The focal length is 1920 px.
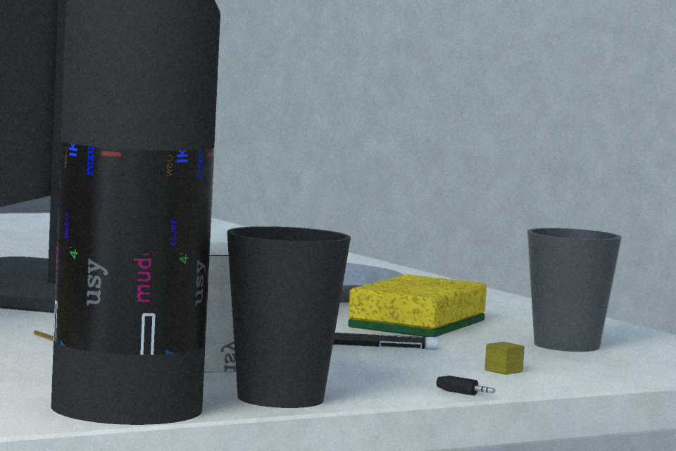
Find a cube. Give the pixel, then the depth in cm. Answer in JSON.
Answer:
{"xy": [504, 358], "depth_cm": 129.4}

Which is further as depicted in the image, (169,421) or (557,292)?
(557,292)

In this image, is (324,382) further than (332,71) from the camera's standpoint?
No

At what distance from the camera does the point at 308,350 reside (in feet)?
3.758

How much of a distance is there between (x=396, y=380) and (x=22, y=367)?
0.241 metres

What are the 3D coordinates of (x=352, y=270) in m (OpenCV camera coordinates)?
(0.013, 0.039, 1.669)

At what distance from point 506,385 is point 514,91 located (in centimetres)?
346.9

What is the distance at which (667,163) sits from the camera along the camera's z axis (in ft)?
14.074

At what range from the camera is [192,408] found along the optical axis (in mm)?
1105

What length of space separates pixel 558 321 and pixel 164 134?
436mm

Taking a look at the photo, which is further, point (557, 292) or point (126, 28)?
point (557, 292)

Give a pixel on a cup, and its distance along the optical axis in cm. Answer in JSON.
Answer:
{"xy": [570, 286], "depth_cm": 139.0}

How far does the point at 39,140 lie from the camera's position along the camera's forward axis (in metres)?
1.496

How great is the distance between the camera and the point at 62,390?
3.594 feet

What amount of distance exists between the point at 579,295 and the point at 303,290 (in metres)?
0.323

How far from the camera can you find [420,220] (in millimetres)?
4983

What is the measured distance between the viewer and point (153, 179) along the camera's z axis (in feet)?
3.502

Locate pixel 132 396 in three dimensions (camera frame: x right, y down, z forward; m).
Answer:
(-0.116, 0.096, 1.079)

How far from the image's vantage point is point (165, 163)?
3.506 feet
